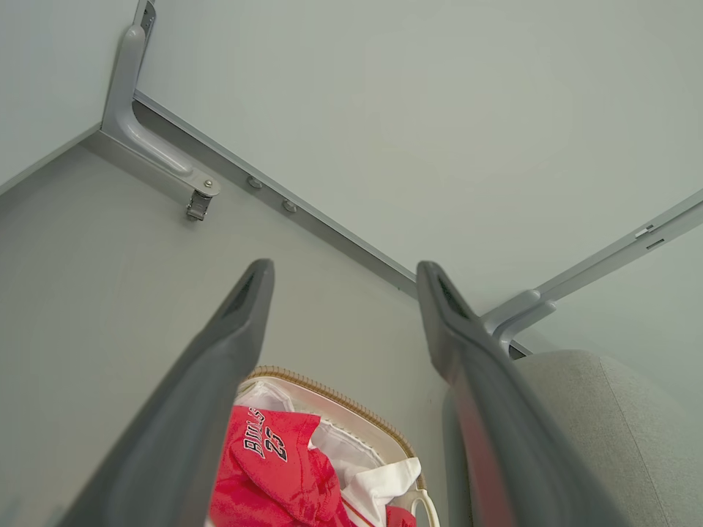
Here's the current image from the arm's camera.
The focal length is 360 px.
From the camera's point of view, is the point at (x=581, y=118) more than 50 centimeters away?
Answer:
yes
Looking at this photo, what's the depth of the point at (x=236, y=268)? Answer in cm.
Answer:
65.4 centimeters
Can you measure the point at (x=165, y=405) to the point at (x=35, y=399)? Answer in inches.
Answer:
18.8 inches
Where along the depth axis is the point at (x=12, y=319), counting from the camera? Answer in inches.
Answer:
16.0 inches
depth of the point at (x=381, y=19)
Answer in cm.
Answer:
51.9 centimeters
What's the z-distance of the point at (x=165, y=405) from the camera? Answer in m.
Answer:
0.062 meters
